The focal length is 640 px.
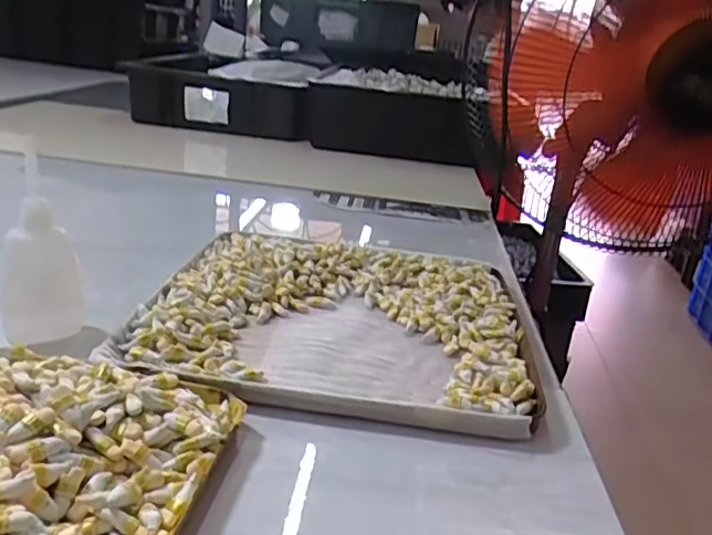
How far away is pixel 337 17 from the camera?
1.415 m

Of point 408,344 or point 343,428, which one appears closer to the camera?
point 343,428

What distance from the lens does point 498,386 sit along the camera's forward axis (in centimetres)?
35.5

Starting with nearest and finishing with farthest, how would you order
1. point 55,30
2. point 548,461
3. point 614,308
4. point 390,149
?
point 548,461 < point 390,149 < point 55,30 < point 614,308

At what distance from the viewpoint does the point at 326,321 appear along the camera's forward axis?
0.423 meters

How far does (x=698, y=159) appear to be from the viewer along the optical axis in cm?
67.5

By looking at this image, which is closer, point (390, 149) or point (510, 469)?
point (510, 469)

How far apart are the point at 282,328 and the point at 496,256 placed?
1.054 feet

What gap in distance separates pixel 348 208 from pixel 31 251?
39.7 centimetres

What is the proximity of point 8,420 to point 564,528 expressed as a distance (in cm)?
22.9

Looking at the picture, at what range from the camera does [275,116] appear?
0.973 meters

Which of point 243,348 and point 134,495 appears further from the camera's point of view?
point 243,348

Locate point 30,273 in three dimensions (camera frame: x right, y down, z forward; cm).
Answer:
(-18.1, 0.3, 35.4)

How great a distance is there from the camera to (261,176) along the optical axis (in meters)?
1.027

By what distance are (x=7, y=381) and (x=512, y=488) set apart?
0.741 feet

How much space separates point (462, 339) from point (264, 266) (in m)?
0.151

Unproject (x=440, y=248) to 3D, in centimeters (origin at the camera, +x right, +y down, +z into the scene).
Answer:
(9.4, -2.1, 70.4)

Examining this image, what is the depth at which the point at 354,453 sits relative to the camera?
30.4cm

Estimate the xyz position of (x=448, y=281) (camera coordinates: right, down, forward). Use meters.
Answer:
(0.070, 0.011, 0.484)

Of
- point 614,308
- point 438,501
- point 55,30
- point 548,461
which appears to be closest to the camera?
point 438,501

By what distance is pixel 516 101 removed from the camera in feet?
2.691

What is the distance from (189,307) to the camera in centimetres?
38.9

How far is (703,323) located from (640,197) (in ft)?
5.758
